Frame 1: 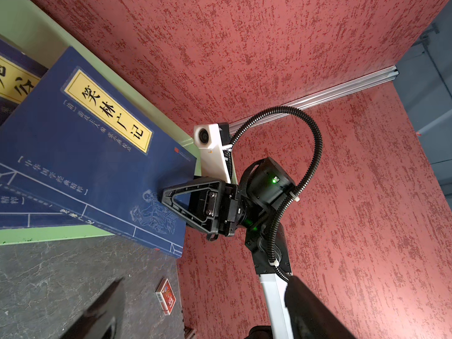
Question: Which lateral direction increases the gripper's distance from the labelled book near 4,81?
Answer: Right.

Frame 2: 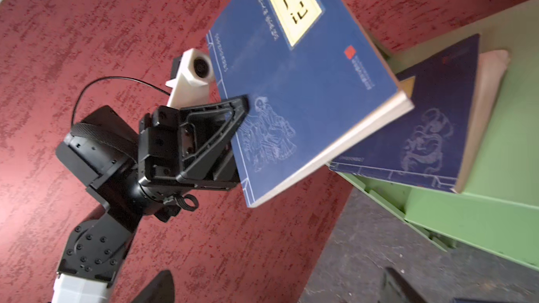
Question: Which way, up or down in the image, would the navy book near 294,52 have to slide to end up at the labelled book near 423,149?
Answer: Down.

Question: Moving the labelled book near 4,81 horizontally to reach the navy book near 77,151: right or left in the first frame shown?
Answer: Right.

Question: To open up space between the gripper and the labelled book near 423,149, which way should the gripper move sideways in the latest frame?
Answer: Left.

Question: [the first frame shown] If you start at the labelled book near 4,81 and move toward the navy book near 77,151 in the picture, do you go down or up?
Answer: Down.

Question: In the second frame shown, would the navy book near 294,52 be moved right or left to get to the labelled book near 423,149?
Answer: Right.

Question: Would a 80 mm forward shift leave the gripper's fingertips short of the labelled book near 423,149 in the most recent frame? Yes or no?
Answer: Yes.

